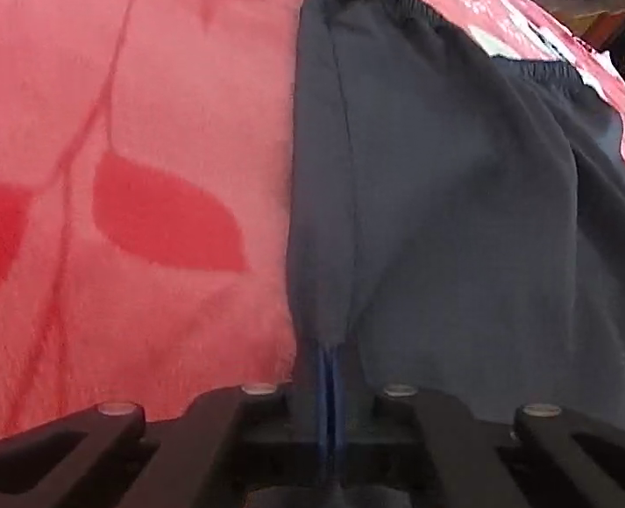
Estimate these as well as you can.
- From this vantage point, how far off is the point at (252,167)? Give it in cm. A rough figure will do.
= 22
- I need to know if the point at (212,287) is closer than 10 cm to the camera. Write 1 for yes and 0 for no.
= 0
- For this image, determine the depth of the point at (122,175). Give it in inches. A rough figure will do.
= 7
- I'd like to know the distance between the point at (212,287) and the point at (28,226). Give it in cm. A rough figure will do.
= 5
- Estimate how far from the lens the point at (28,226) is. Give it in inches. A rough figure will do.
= 6
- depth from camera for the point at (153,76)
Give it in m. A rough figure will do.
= 0.22
